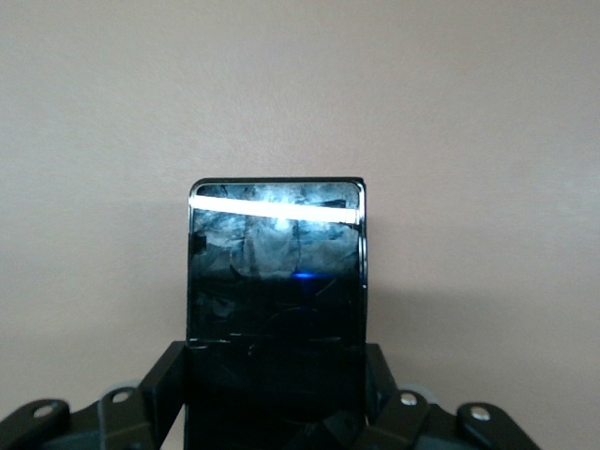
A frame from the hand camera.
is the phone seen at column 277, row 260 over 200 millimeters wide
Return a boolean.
False
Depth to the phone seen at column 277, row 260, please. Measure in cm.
~14.5 centimeters
